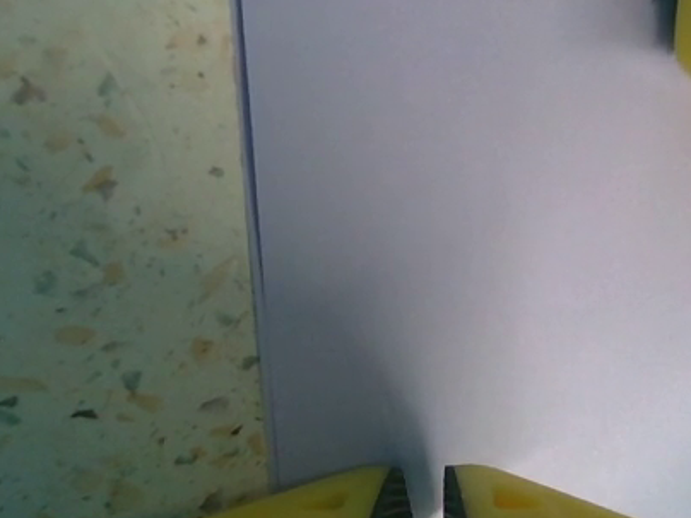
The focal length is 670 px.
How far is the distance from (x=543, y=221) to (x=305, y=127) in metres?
0.04

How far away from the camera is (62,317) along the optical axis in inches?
2.71

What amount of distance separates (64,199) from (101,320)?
0.042 ft

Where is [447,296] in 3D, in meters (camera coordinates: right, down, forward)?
(0.014, 0.005, 0.089)

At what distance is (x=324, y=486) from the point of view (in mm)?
82

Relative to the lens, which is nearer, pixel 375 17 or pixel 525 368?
pixel 375 17

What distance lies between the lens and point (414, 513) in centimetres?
9.5

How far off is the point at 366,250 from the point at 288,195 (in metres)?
0.01

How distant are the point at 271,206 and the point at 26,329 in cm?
2.7

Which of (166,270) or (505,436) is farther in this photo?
(505,436)

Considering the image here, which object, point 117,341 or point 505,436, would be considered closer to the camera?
point 117,341

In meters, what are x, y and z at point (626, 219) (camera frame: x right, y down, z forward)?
(0.044, -0.006, 0.101)

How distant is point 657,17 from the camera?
0.09 meters

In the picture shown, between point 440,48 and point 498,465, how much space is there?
2.44 inches

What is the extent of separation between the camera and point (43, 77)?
63 millimetres

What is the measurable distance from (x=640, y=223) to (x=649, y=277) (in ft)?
0.03

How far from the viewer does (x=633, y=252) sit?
0.338 feet

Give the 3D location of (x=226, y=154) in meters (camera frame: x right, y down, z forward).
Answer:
(-0.012, -0.011, 0.072)

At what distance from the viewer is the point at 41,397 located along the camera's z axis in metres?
0.07

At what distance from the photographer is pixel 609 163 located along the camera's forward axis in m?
0.10

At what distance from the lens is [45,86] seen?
2.50 inches
